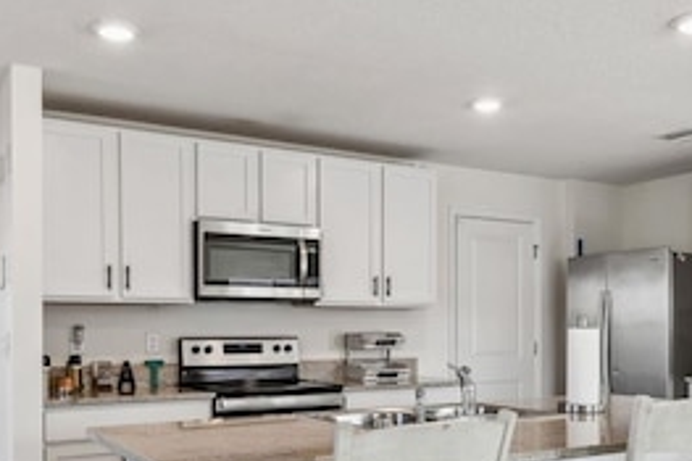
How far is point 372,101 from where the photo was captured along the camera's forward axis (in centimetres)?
413

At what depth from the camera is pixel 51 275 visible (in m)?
3.95

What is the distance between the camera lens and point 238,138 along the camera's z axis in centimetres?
470

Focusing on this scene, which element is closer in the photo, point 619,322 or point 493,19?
point 493,19

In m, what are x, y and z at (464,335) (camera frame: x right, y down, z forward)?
(0.84, 0.76, 5.68)

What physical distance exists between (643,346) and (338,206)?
214 centimetres

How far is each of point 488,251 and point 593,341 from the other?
10.1ft

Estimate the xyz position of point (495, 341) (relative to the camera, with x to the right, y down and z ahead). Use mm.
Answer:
(1082, 809, 5778)

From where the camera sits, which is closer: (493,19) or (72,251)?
(493,19)

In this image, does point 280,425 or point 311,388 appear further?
point 311,388

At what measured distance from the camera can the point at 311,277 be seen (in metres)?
4.65

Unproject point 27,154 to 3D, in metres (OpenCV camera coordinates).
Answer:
(-1.35, -0.30, 3.62)

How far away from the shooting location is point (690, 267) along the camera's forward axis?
16.8ft

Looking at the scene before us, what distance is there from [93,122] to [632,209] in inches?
161

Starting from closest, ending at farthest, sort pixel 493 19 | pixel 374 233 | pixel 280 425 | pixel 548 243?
pixel 280 425
pixel 493 19
pixel 374 233
pixel 548 243

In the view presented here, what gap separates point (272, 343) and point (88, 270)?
4.14 ft

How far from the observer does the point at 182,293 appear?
430 cm

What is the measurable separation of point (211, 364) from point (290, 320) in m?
0.64

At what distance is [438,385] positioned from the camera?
4.93 meters

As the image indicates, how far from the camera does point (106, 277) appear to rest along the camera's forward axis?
4095mm

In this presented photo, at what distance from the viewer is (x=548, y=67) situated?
356cm

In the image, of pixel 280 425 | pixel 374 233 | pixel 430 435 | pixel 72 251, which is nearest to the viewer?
pixel 430 435

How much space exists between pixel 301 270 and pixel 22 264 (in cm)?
155
